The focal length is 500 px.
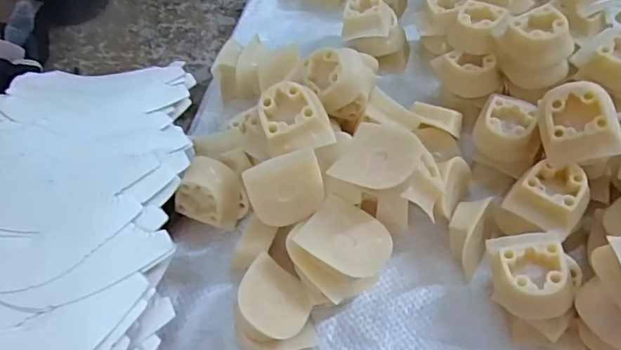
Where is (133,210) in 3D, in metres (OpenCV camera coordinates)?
(-0.101, 0.020, 0.284)

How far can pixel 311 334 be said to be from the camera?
10.97 inches

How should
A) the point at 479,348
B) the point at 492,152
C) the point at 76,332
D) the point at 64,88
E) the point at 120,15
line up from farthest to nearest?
the point at 120,15 > the point at 64,88 > the point at 492,152 > the point at 479,348 > the point at 76,332

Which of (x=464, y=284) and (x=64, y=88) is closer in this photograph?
(x=464, y=284)

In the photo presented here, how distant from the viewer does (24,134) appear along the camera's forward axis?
0.314m

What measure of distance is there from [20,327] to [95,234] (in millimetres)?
57

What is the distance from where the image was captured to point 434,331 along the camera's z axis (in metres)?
0.282

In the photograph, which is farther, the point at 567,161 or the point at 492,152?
the point at 492,152

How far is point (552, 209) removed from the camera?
283 millimetres

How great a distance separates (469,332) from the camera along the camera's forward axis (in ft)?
0.927

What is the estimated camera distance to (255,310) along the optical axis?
0.246 metres

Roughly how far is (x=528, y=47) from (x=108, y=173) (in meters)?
0.273

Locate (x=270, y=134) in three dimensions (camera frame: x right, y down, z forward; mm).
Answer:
(-22, -22, 275)

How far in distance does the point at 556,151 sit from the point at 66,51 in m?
0.401

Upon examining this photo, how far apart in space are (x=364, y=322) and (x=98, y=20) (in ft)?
1.221

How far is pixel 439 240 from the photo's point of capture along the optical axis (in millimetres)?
315

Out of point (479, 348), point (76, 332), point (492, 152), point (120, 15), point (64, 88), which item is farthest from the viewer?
point (120, 15)

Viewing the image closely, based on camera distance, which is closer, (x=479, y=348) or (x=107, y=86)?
(x=479, y=348)

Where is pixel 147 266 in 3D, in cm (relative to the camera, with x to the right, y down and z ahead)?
(-8.8, 5.0, 27.0)

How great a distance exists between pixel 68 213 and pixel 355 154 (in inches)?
6.43

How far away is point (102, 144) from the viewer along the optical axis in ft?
1.017

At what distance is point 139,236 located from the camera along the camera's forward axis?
276 millimetres

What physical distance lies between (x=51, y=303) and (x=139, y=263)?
1.85 inches
